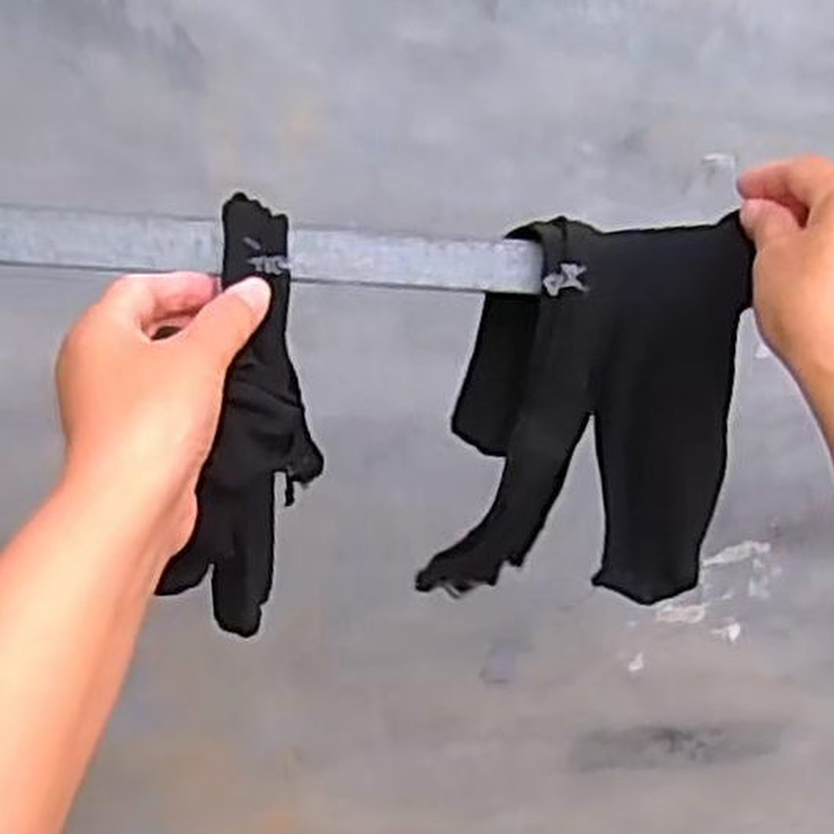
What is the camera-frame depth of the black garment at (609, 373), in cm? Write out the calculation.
Edges: (728, 215), (641, 607)
Physical span across the view ≈ 20.6 cm
Span in pixels = sqrt((728 - 641)^2 + (607 - 215)^2) = 402 px
Focal length ≈ 1120 px
Distance = focal length * physical span / span in pixels = 1120 * 20.6 / 402 = 57.4 cm
